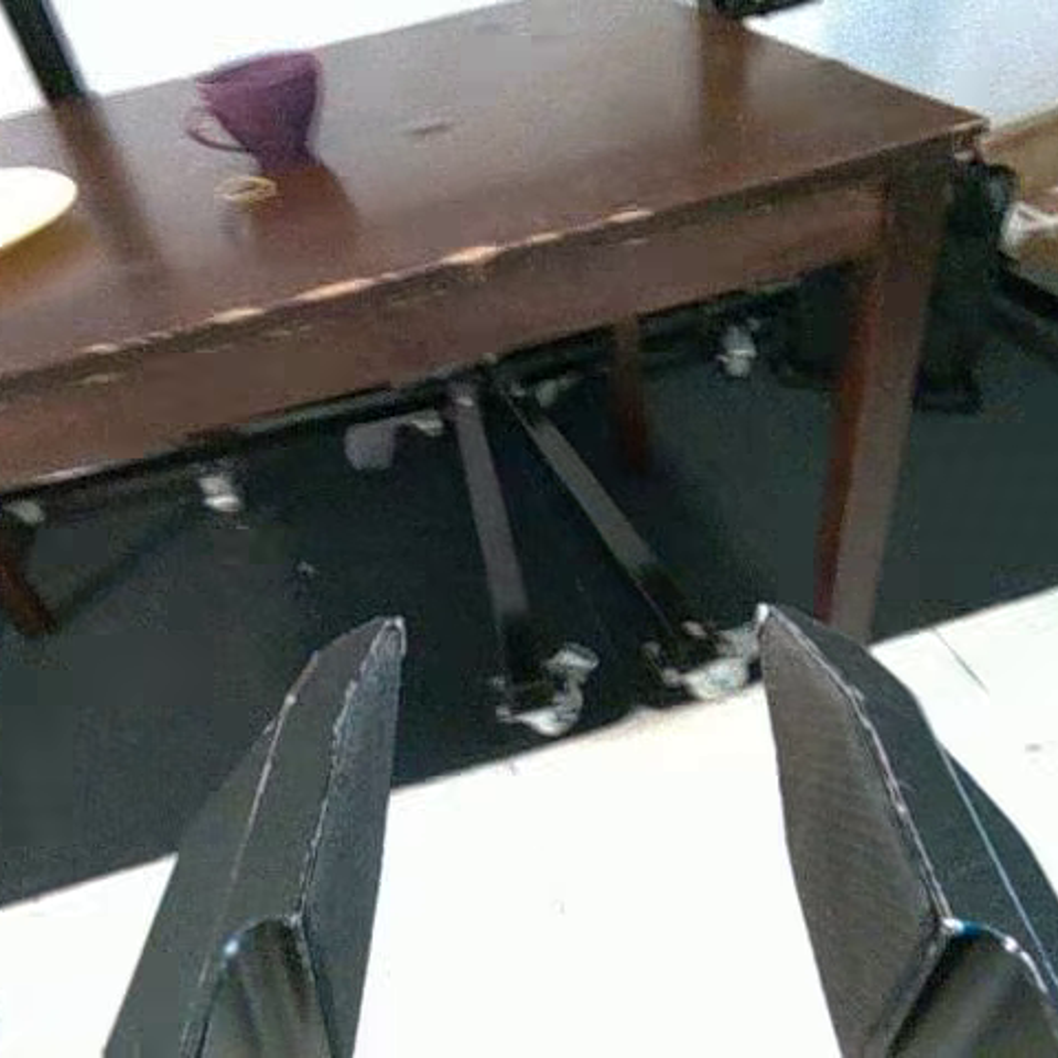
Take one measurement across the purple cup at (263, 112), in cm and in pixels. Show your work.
Physical span ≈ 7.7 cm
Endpoints: (206, 112), (314, 112)
Span in the image = 314 − 206 = 108 px
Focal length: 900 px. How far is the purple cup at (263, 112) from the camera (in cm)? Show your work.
Depth = focal length × physical span ÷ span in the image = 900 × 7.7 ÷ 108 = 64.2 cm
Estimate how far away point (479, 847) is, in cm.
94.4
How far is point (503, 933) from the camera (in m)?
0.869
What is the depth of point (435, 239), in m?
0.515
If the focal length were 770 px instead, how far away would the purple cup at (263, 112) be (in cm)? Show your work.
Depth = focal length × physical span ÷ span in the image = 770 × 7.7 ÷ 108 = 54.9 cm
